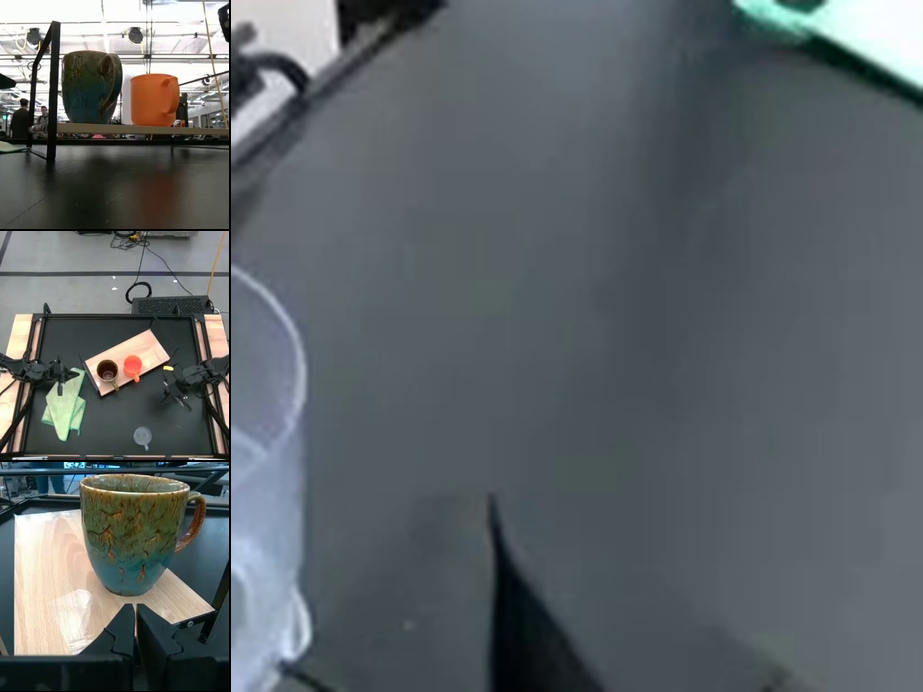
Measured from the camera, the point at (290, 108) sits behind the point at (606, 623) by 0.359 metres.
Along the camera's viewing axis, the point at (624, 237) is 0.410 metres out.
The distance of the point at (690, 148) from the point at (606, 623) is about 0.368 metres.
